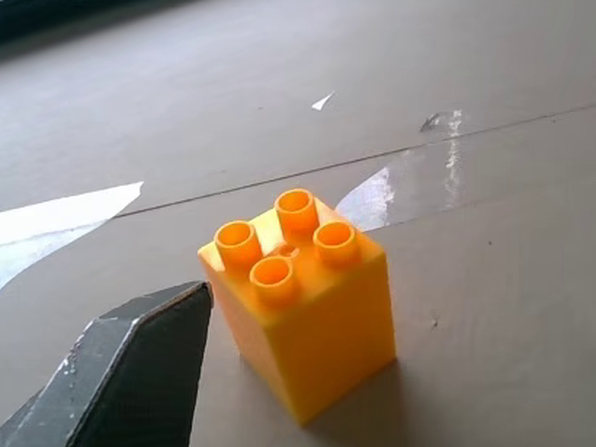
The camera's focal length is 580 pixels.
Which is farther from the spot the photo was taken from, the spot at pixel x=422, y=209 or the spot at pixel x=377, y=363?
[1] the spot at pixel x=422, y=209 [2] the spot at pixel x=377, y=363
[1]
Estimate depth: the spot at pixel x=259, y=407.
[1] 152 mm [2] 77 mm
[1]
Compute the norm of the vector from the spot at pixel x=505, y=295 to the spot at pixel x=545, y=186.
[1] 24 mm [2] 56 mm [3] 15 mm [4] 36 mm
[2]
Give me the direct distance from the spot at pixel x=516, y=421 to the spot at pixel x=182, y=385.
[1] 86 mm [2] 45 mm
[1]
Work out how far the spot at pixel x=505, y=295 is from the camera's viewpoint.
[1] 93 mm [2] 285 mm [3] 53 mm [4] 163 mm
[4]
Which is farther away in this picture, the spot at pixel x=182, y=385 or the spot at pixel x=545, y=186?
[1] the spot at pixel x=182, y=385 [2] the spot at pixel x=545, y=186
[2]
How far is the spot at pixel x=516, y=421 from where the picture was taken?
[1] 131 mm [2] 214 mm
[1]
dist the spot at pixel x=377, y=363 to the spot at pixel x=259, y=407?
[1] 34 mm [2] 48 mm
[1]
